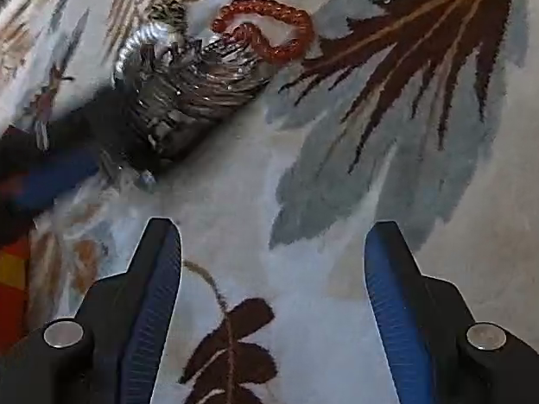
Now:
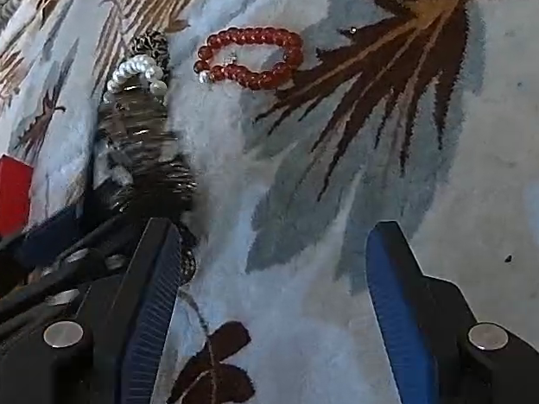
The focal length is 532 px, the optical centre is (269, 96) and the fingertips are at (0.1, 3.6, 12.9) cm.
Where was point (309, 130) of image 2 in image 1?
[340, 101]
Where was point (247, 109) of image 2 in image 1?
[271, 79]
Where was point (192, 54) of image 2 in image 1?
[210, 24]
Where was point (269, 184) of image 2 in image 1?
[296, 155]
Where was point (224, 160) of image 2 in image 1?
[245, 130]
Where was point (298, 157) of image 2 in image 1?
[327, 128]
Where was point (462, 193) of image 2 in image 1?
[505, 167]
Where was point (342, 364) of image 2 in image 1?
[373, 344]
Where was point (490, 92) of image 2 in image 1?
[534, 65]
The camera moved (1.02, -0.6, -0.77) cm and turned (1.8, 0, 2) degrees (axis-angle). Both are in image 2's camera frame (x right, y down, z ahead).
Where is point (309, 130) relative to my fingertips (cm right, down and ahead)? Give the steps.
Match in image 1: (340, 101)
Lens distortion: small
Corrected for the turn = (340, 101) rotated by (-1.8, 0, -2) degrees = (340, 115)
Shift in x = 340 − 309 = 31 px
Pixels from centre = 340 − 269 = 71 px
Depth = (focal length × move right − pixels from centre × move ahead) ÷ shift = (532 × 1.02 − 71 × (-0.77)) ÷ 31 = (542.64 − (-54.67)) ÷ 31 = 597.31 ÷ 31 = 19.3 cm
Right of the camera = (x − centre x) × depth ÷ focal length = (309 − 269) × 19.3 ÷ 532 = 1.5 cm
Down from the camera = (y − centre y) × depth ÷ focal length = (130 − 96) × 19.3 ÷ 532 = 1.2 cm
Offset = (right, down, depth) − fingertips = (1.5, 1.2, 19.3) − (0.1, 3.6, 12.9) = (1.4, -2.4, 6.4) cm
If I closed now, would that point be between the fingertips? no
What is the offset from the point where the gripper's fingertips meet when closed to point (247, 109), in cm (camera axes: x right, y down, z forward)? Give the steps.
Match in image 1: (271, 79)
Lens distortion: small
Corrected for the turn = (271, 79) rotated by (-1.8, 0, -2) degrees = (271, 96)
Shift in x = 271 − 247 = 24 px
Pixels from centre = 271 − 269 = 2 px
Depth = (focal length × move right − pixels from centre × move ahead) ÷ shift = (532 × 1.02 − 2 × (-0.77)) ÷ 24 = (542.64 − (-1.54)) ÷ 24 = 544.18 ÷ 24 = 22.7 cm
Right of the camera = (x − centre x) × depth ÷ focal length = (247 − 269) × 22.7 ÷ 532 = -0.9 cm
Down from the camera = (y − centre y) × depth ÷ focal length = (109 − 96) × 22.7 ÷ 532 = 0.6 cm
Offset = (right, down, depth) − fingertips = (-0.9, 0.6, 22.7) − (0.1, 3.6, 12.9) = (-1.0, -3.0, 9.8) cm
If I closed now, would that point be between the fingertips? no
